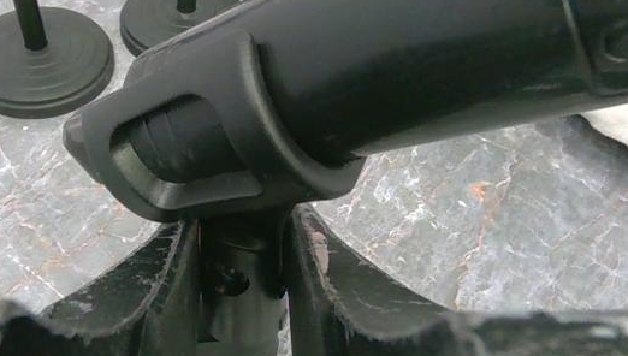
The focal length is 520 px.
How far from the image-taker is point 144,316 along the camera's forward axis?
68mm

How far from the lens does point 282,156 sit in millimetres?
79

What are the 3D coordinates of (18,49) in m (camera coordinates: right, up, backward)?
(-0.223, 0.096, -0.362)

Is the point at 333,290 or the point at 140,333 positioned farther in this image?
the point at 333,290

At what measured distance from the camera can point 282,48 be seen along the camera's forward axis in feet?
0.252

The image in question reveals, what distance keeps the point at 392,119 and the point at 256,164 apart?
2.2 centimetres

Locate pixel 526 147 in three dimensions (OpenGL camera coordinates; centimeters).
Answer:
(17.2, 2.6, -44.7)

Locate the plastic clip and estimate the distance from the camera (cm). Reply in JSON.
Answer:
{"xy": [202, 141], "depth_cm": 8.7}

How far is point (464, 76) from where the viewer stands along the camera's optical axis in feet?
0.222

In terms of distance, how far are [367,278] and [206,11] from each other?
0.387 m

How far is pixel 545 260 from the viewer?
1.266 ft

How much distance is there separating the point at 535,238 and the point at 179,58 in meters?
0.363

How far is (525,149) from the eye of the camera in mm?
444

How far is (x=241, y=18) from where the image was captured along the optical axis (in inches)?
3.26

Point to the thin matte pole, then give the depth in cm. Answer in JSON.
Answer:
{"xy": [247, 333], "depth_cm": 13.3}

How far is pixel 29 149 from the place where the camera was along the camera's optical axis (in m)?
0.340

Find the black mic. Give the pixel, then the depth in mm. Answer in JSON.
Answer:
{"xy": [456, 9], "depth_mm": 64}

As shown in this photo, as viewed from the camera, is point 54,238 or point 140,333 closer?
point 140,333

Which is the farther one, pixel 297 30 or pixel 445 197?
pixel 445 197
